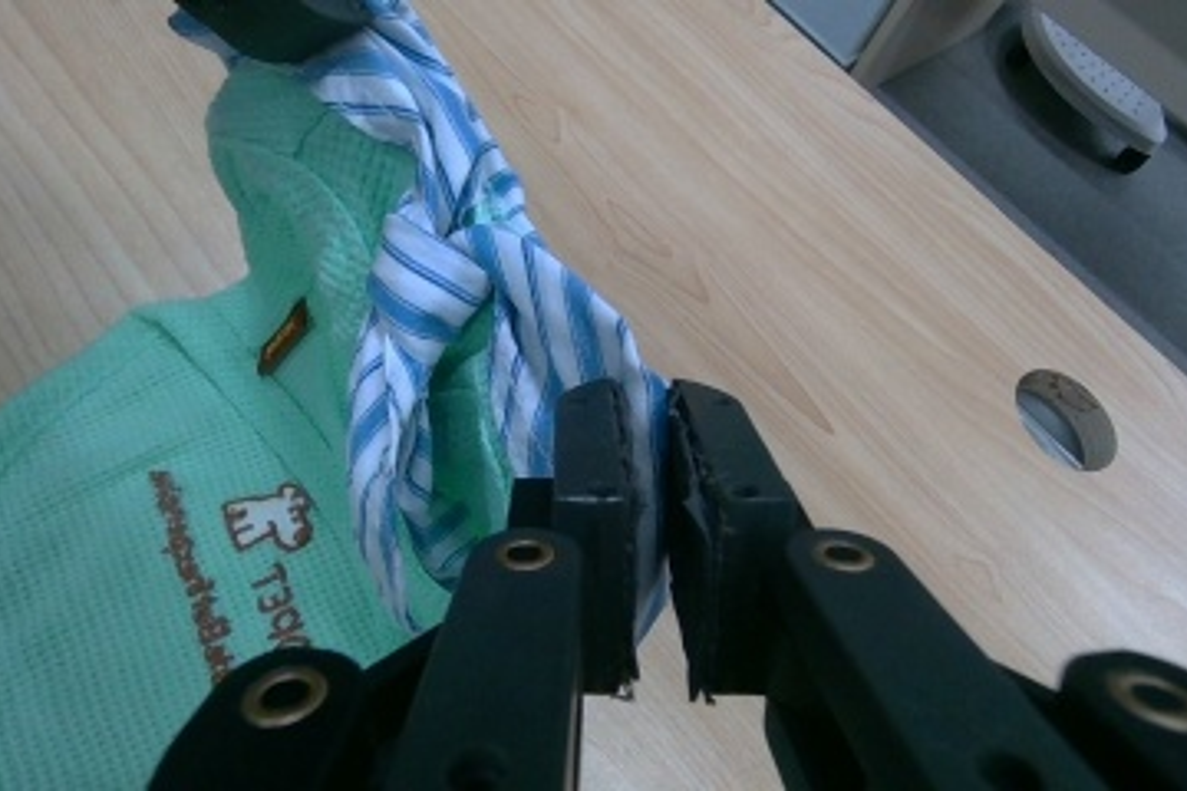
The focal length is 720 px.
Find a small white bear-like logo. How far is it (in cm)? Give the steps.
Location: (262, 519)
Edges: (225, 517), (308, 517)
Apparent size = 308 − 225 = 83 px
Real size ≈ 2.3 cm
Distance from the camera = focal length × real size / apparent size = 720 × 2.3 / 83 = 20.0 cm
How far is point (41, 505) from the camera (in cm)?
20.0
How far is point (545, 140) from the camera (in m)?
0.315
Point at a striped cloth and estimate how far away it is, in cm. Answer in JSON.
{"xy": [463, 262], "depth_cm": 10.1}
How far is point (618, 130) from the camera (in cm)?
32.9
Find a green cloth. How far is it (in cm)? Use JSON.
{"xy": [130, 545], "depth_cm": 19.9}
